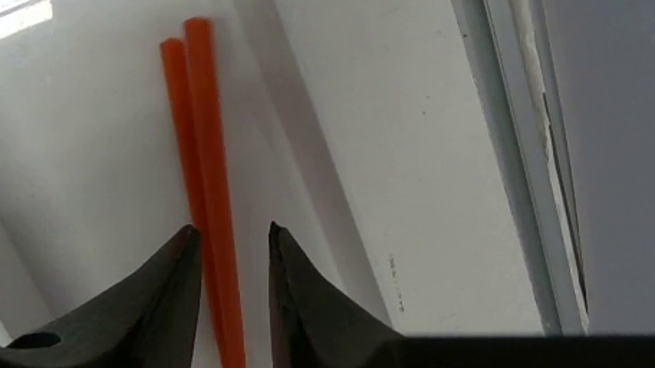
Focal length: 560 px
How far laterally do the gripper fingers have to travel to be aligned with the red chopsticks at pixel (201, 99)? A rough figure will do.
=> Approximately 1 centimetre to the left.
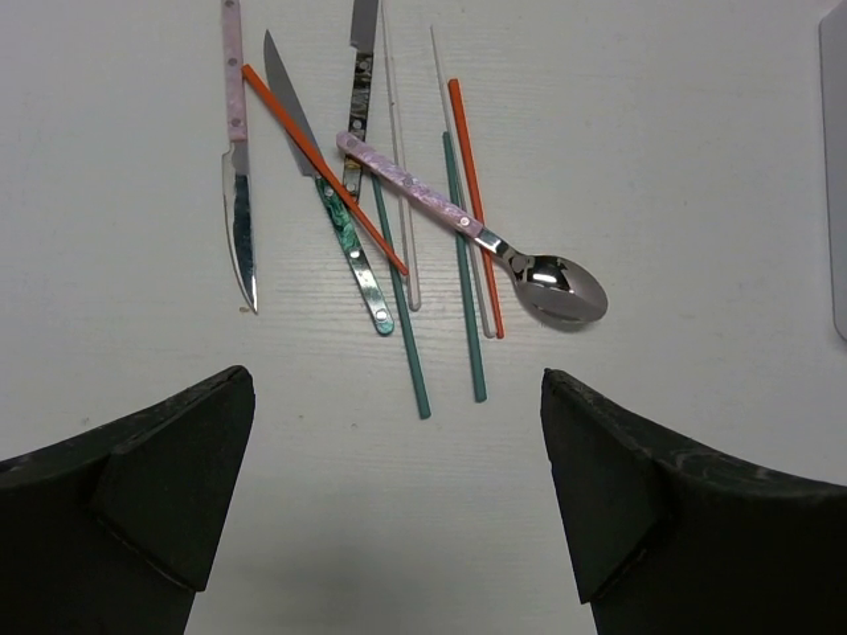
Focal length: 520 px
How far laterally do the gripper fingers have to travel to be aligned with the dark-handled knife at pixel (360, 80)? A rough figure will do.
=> Approximately 3 centimetres to the left.
